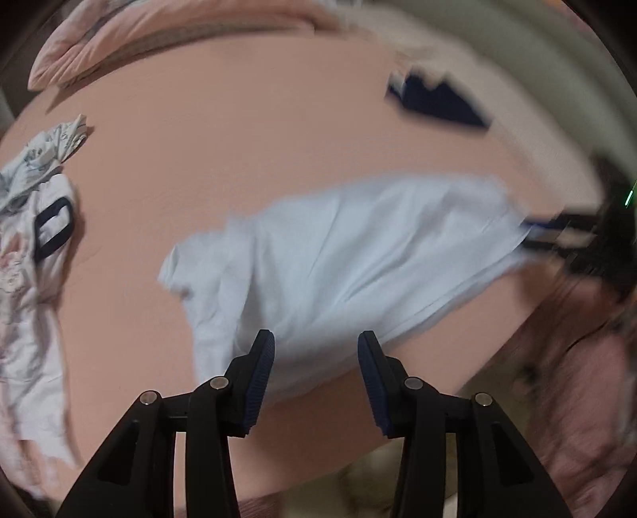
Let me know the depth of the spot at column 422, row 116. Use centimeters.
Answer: Roughly 38.5 cm from the viewpoint.
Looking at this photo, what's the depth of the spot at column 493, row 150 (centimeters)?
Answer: Close to 40.4 cm.
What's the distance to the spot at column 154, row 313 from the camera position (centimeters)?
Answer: The spot at column 154, row 313 sits about 20.3 cm away.
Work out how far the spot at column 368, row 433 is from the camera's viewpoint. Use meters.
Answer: Close to 0.193 m.
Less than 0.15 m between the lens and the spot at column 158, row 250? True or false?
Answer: False
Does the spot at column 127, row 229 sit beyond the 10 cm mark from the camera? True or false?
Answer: True
